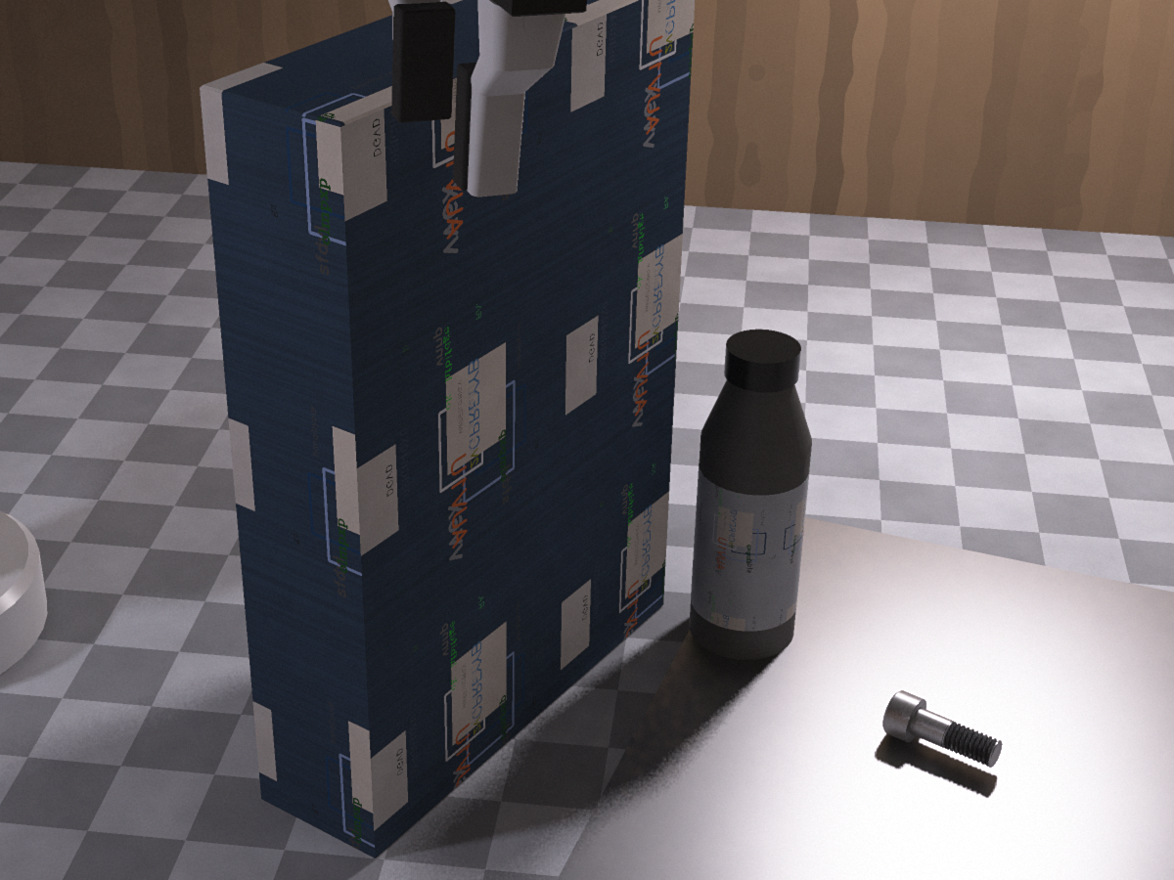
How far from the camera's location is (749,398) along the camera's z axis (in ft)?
2.402

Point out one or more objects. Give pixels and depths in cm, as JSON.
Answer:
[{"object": "box", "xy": [443, 400], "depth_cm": 62.2}]

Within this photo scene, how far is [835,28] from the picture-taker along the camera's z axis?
114.8 cm

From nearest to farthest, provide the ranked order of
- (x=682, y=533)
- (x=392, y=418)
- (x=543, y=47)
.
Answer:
(x=543, y=47) < (x=392, y=418) < (x=682, y=533)

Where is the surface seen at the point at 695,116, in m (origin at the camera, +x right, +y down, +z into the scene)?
(0.070, -0.208, 1.187)

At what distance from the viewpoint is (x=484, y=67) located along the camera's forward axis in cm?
41.3

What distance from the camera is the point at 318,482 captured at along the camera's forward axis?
1.987ft

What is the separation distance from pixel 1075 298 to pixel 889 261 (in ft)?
0.379

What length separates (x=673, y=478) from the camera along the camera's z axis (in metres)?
0.915

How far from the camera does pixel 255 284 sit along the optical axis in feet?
1.913

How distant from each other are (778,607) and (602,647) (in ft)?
0.250

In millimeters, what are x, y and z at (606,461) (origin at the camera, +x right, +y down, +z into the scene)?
(8, 8, 733)

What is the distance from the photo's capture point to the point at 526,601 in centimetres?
71.3

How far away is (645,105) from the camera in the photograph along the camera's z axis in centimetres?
67.5

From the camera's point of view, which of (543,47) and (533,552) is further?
(533,552)

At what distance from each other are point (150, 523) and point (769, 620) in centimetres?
30.0

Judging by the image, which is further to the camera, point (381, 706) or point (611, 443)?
point (611, 443)

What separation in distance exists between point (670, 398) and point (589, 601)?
0.297 feet
